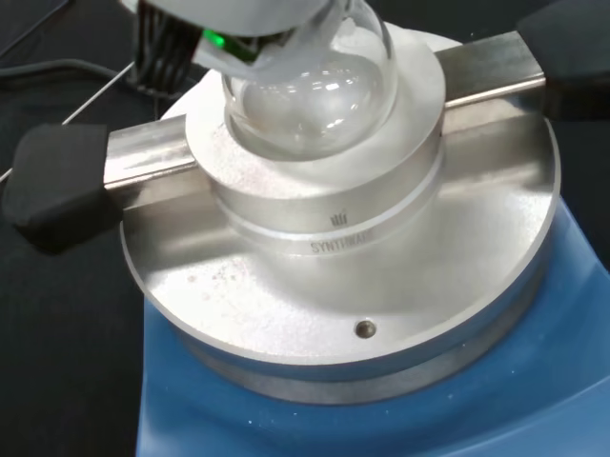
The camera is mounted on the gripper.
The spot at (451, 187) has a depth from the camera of 177 mm.
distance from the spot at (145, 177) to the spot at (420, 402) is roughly 106 mm
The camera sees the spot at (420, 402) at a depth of 174 mm.
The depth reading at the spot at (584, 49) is 166 mm.
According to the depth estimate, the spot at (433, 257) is 164 mm from the camera.
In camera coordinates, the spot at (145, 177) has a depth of 174 mm.
